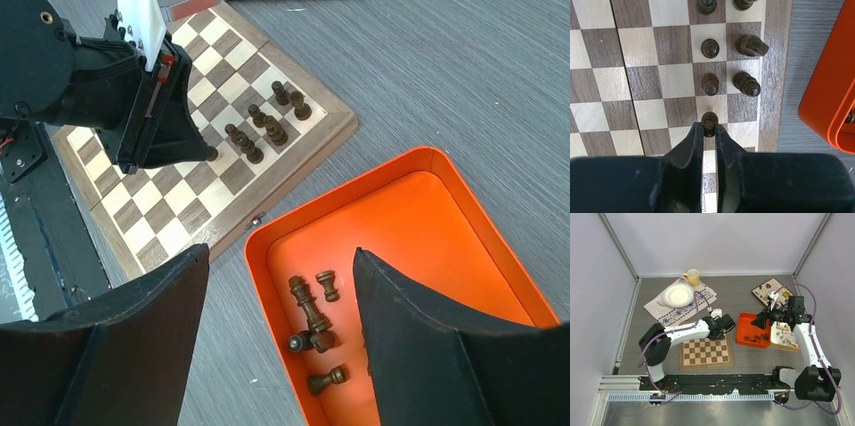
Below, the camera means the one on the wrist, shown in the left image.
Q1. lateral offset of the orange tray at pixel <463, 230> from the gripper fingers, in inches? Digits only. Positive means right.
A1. 6.1

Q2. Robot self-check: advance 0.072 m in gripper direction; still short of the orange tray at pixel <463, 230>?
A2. yes

